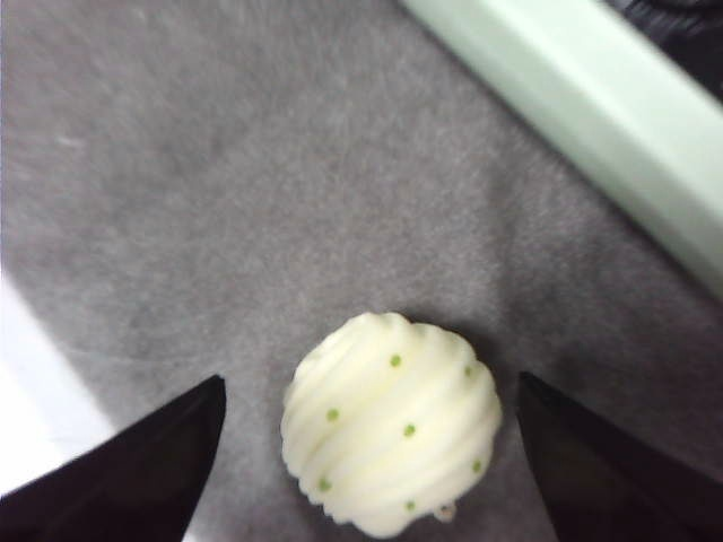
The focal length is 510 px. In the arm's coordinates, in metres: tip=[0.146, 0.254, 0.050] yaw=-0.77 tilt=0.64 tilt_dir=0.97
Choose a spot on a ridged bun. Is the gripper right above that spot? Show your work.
Ridged bun: at (390, 424)
Where the gripper would land: (374, 391)
Offset right in the picture ≈ 0.004 m
Offset up in the picture ≈ -0.007 m
Picture right, in the arm's axes = (cos(yaw), sin(yaw)) = (cos(-0.77), sin(-0.77)) = (0.718, -0.696)
Picture up, in the arm's axes = (-sin(yaw), cos(yaw)) = (0.696, 0.718)
Move = offset right × picture right + offset up × picture up = 0.004 × (0.718, -0.696) + (-0.007) × (0.696, 0.718) = (-0.002, -0.008) m
Goal = tip + move = (0.146, 0.254) + (-0.002, -0.008) = (0.144, 0.246) m
Length of the move = √((-0.002)² + (-0.008)²) = 0.008 m
Lined up (within 0.02 m)? 0.008 < 0.02, so yes
